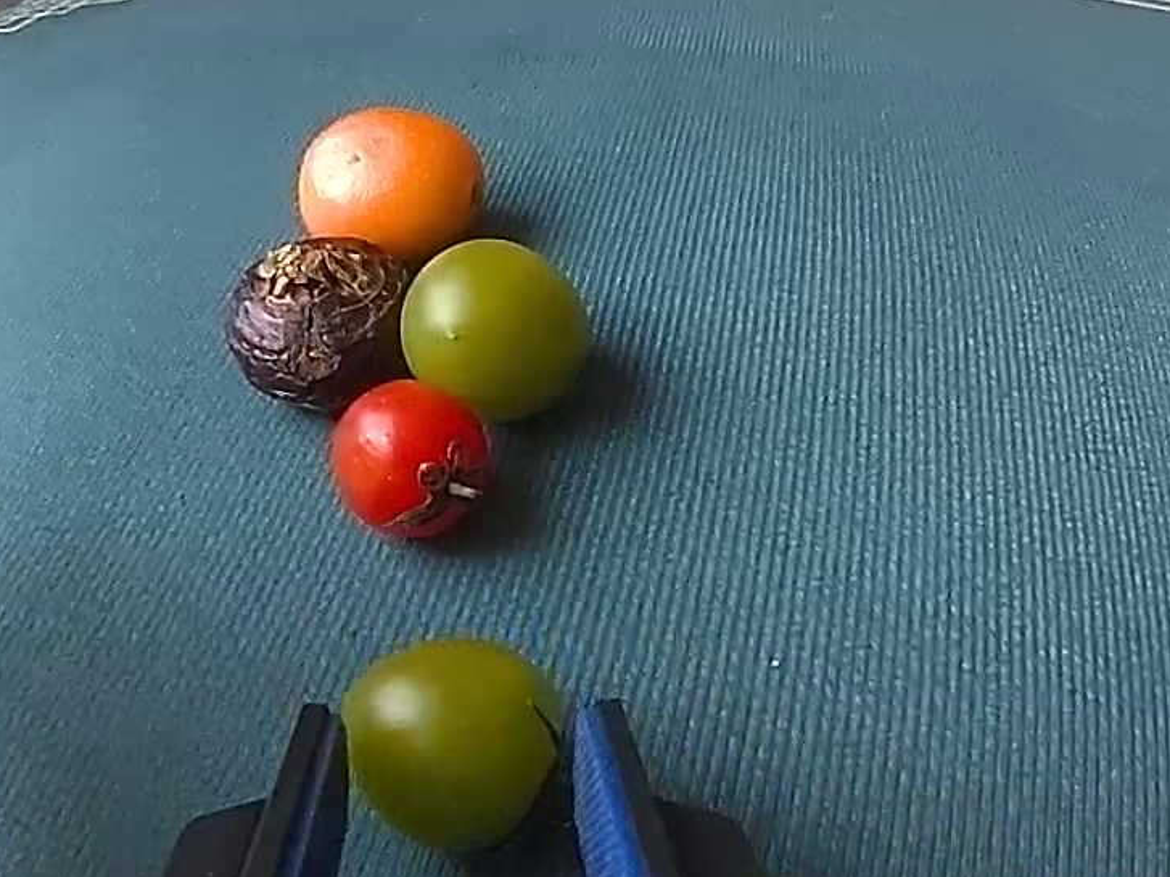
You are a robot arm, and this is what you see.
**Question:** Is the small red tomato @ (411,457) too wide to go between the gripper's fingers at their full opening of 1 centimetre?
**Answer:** Yes

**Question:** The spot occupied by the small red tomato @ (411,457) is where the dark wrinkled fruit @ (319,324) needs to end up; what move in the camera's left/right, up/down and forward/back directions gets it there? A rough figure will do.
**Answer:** 2 centimetres right, 3 centimetres down, 3 centimetres back

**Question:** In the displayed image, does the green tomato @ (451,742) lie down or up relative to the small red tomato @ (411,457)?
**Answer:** Down

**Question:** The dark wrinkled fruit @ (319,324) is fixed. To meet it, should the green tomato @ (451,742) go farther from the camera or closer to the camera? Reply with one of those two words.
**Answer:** Farther

